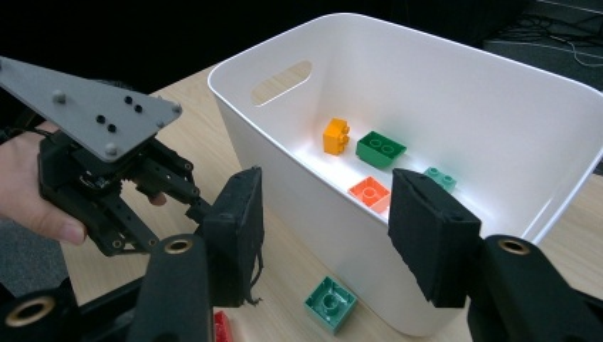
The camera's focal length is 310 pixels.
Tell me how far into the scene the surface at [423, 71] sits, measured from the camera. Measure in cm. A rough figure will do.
I'd say 30cm.
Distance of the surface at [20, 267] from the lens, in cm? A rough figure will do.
Approximately 103cm.
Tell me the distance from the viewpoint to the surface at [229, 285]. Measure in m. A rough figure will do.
It's 0.07m away.
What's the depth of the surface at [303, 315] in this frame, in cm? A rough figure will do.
I'd say 27cm.
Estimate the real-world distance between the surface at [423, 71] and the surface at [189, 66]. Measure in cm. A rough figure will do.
Straight line: 72cm.
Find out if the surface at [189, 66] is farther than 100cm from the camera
no
